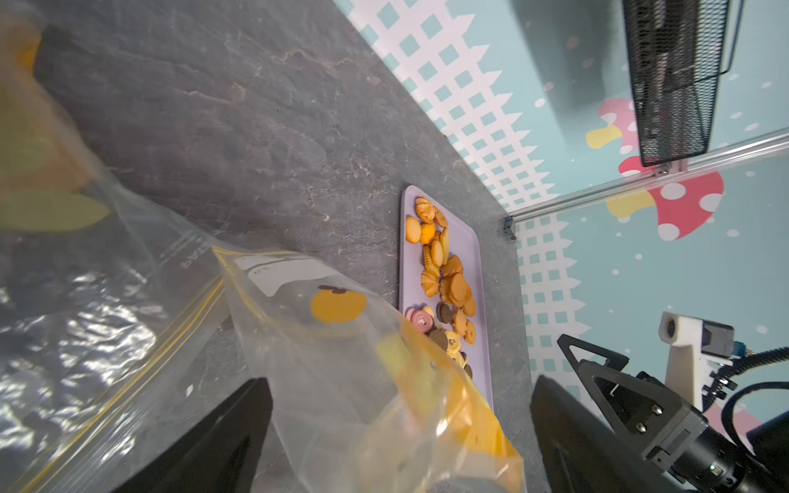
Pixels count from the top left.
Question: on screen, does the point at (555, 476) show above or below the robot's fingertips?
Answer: Below.

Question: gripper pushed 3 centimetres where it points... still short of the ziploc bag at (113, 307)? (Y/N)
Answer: Y.

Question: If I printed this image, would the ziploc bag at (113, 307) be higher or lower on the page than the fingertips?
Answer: Higher.

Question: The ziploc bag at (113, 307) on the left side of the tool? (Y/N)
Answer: Y.

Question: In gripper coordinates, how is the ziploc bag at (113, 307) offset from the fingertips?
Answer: 18.2 centimetres left; 2.8 centimetres down; 7.6 centimetres forward.

